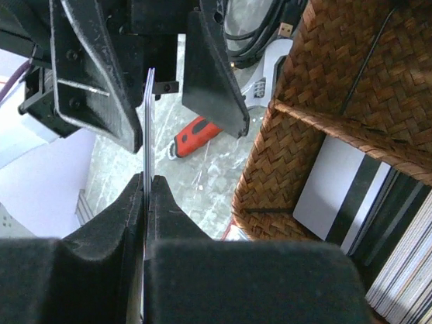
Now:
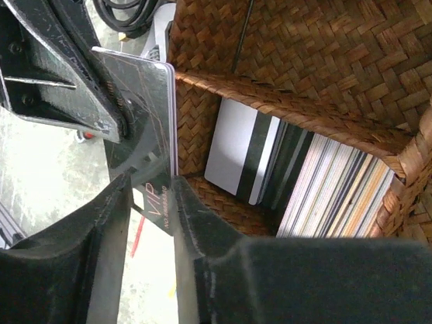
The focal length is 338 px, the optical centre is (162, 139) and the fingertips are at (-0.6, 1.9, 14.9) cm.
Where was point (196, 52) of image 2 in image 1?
[306, 88]
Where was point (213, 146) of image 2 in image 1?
[308, 185]
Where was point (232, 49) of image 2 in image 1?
[344, 91]
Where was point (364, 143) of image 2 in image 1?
out of view
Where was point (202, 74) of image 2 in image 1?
[308, 111]
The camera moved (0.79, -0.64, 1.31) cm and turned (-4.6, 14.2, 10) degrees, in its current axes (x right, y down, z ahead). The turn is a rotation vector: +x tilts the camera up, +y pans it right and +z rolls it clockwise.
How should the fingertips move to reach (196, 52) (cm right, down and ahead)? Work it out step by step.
Same point in image 1: (306, 88)
Lens distortion: small
Corrected for the turn = (306, 88) rotated by (4.6, -14.2, -10) degrees = (204, 48)
Shift in x = 204 - 196 = 8 px, too small to triangulate
Depth ≈ 24.9 cm
Right of the camera = (x - centre x) · depth / focal length = (196 - 162) · 24.9 / 338 = 2.5 cm
Down from the camera = (y - centre y) · depth / focal length = (52 - 139) · 24.9 / 338 = -6.4 cm
From the fingertips = (right, down, depth) - fingertips = (2.5, -6.4, 24.9) - (-0.6, 1.9, 14.9) = (3.1, -8.3, 10.0) cm
Is that point where the fingertips would close? no
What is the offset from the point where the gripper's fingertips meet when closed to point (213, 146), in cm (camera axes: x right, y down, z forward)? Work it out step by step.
Same point in image 1: (308, 185)
Lens distortion: small
Corrected for the turn = (308, 185) rotated by (4.6, -14.2, -10) degrees = (219, 138)
Shift in y = 138 - 146 = -8 px, too small to triangulate
Depth ≈ 28.6 cm
Right of the camera = (x - centre x) · depth / focal length = (213 - 162) · 28.6 / 338 = 4.3 cm
Down from the camera = (y - centre y) · depth / focal length = (146 - 139) · 28.6 / 338 = 0.6 cm
From the fingertips = (right, down, depth) - fingertips = (4.3, 0.6, 28.6) - (-0.6, 1.9, 14.9) = (4.9, -1.3, 13.7) cm
Is that point where the fingertips would close? no
